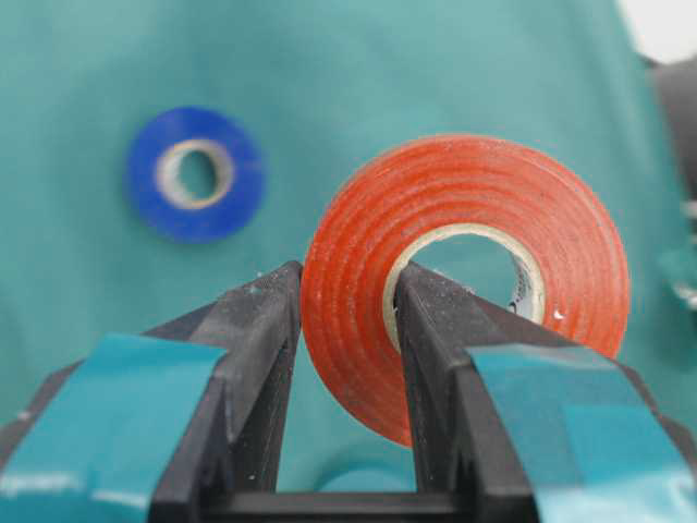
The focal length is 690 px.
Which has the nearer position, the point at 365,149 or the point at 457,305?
the point at 457,305

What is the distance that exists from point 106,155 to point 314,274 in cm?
29.6

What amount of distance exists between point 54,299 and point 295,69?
196 millimetres

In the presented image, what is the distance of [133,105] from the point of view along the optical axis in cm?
40.6

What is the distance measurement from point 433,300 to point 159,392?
5.6 cm

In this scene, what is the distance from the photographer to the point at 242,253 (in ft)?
1.333

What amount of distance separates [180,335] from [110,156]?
32.5 cm

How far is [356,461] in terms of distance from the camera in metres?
0.404

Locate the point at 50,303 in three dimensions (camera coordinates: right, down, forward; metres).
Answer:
(-0.170, 0.028, 0.408)

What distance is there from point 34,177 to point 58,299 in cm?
7.3

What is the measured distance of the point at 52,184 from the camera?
407mm

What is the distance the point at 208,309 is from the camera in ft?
0.399

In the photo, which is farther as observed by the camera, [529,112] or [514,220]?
[529,112]

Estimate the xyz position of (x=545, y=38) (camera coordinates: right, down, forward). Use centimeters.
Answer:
(12.0, -12.6, 40.3)

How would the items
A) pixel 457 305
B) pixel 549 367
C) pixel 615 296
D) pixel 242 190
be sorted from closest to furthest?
1. pixel 549 367
2. pixel 457 305
3. pixel 615 296
4. pixel 242 190

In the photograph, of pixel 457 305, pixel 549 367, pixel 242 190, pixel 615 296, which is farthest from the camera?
pixel 242 190

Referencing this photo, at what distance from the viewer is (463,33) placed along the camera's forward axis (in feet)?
1.323

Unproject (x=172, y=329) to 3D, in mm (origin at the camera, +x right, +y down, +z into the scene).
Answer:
(-27, 12, 112)

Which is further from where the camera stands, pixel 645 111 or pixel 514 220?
pixel 645 111

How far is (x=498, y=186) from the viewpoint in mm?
142

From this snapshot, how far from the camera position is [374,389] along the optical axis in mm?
154

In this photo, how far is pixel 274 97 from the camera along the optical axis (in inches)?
15.94

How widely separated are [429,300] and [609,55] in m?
0.334
